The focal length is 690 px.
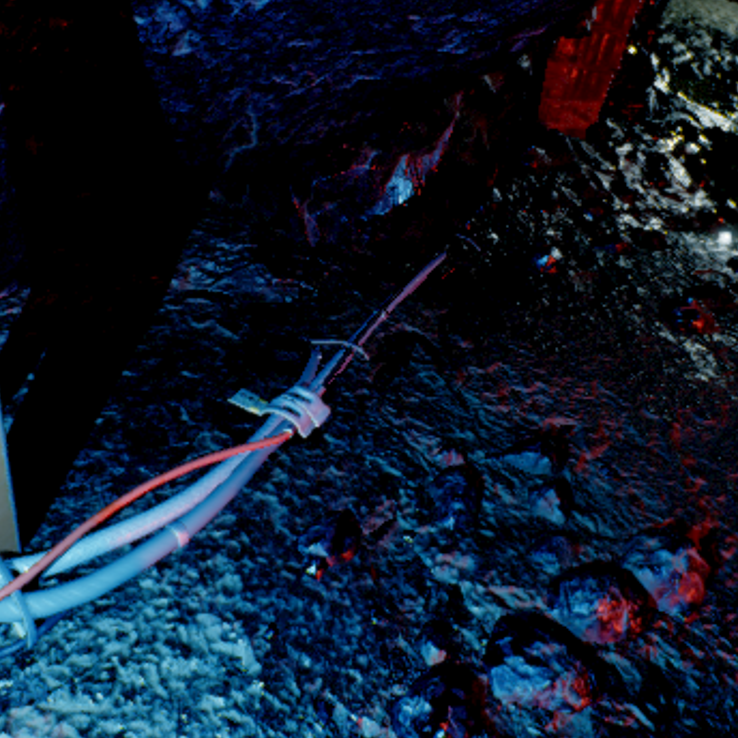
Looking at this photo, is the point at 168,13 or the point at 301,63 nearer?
the point at 168,13

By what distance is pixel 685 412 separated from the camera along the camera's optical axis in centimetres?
340

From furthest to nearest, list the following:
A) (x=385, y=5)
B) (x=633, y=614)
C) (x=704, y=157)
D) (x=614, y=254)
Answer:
(x=704, y=157) > (x=614, y=254) > (x=633, y=614) > (x=385, y=5)

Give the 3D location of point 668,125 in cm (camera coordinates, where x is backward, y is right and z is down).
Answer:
(-634, 288, -237)

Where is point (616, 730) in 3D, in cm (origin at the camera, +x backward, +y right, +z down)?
(-225, 74, 105)

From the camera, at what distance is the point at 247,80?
7.94 ft

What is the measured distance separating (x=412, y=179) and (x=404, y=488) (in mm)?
1667

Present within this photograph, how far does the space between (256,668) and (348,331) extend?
168 cm

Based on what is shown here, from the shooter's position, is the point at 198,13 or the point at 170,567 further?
the point at 170,567

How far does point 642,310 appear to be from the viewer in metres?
4.05

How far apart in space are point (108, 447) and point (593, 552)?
187 cm

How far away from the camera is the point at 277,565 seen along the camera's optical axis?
2449 mm

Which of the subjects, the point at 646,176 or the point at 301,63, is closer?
the point at 301,63

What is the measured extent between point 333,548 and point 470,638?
20.8 inches

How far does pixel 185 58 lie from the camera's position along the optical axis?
2.21m

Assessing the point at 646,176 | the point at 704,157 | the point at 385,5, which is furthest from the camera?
the point at 704,157

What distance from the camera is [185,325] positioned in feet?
10.9

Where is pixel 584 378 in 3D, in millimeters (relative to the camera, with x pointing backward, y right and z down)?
(-3481, 1073, 19)

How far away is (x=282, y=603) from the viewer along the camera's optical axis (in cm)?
236

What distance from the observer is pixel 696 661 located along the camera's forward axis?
8.08 feet

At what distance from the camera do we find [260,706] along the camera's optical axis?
83.7 inches

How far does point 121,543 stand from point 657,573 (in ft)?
6.10

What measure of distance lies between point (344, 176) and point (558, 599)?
85.0 inches
